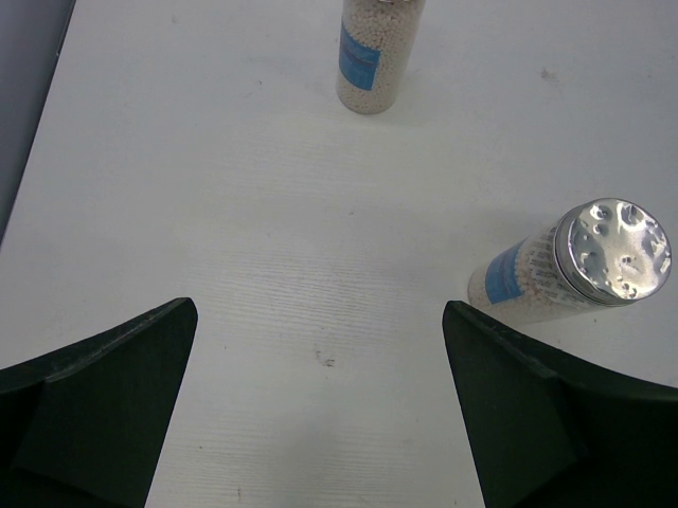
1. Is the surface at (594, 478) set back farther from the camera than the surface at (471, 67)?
No
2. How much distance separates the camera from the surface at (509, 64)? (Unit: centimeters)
Roughly 41.0 centimetres from the viewpoint.
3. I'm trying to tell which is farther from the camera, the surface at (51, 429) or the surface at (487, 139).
the surface at (487, 139)
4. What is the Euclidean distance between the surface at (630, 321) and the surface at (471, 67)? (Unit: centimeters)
They're about 27.7 centimetres apart.
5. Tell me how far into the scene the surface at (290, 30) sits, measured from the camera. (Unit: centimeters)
Close to 40.8 centimetres.
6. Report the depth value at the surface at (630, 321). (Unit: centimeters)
About 35.2 centimetres from the camera.
